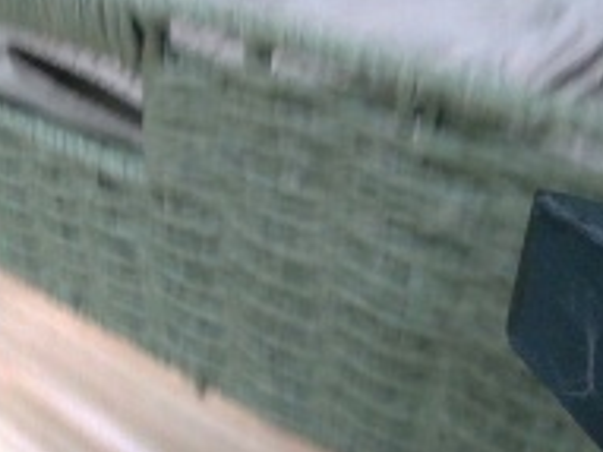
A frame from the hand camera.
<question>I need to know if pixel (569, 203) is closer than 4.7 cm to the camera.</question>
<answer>no</answer>
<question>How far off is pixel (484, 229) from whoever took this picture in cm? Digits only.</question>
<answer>12.2</answer>
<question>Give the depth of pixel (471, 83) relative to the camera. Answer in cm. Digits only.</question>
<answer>10.9</answer>
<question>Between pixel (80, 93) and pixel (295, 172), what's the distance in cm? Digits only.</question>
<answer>16.4</answer>
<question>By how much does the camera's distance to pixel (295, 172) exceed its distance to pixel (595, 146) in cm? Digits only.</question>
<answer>2.9</answer>
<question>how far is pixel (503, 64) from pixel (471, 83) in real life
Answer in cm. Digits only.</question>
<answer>14.4</answer>
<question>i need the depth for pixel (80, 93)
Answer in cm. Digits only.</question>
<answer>26.6</answer>
